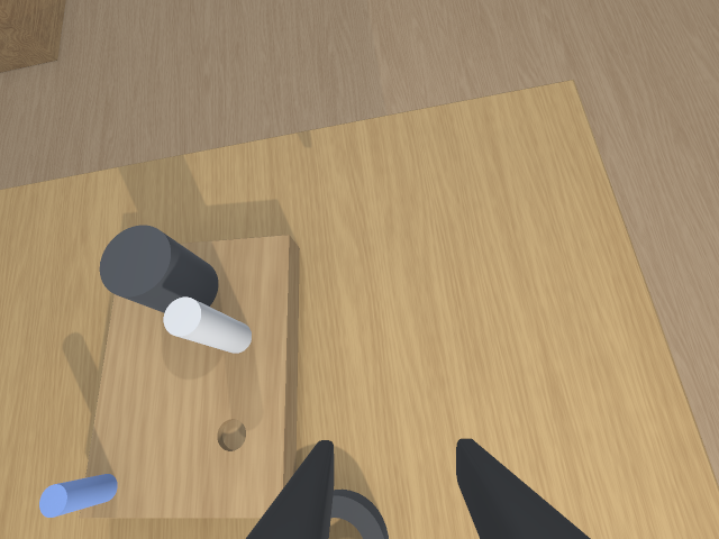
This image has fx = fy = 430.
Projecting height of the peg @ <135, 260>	5.4 cm
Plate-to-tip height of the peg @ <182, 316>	6.2 cm
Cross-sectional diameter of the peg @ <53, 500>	1.4 cm
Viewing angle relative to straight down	20°
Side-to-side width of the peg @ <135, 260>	3.9 cm
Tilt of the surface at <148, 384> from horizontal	0°
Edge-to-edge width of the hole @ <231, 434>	1.7 cm
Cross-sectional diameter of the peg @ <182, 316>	1.8 cm
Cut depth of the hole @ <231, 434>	0.7 cm
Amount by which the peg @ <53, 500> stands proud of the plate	3.6 cm
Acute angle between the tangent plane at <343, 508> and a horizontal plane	0°
